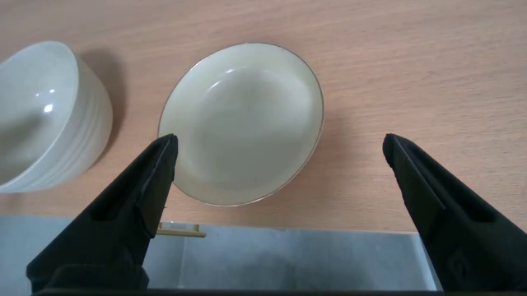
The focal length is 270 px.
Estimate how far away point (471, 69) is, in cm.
22.1
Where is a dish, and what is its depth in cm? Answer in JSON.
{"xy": [240, 122], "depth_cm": 26.4}
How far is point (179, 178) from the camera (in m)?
0.239
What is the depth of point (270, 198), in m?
0.228
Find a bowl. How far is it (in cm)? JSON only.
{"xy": [45, 115], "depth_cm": 30.4}
